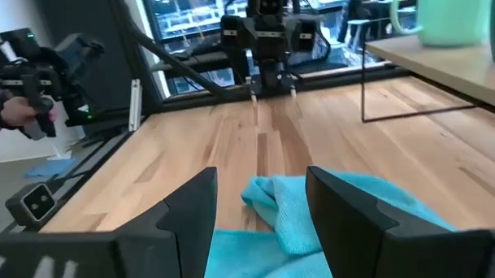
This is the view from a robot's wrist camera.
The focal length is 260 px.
[INFO] the light turquoise mug horizontal offset from tool tip (m): right by 0.233
[INFO] forward reach from fingertips to the handle at 396,5 (m): 0.274
[INFO] the teal cloth at 280,254 forward distance from tips along the gripper's axis (m): 0.097
[INFO] the teal cloth at 280,254 in-plane TCP correction (m): right by 0.028; down by 0.141
[INFO] L/R of the handle at 396,5 w.r.t. gripper: right
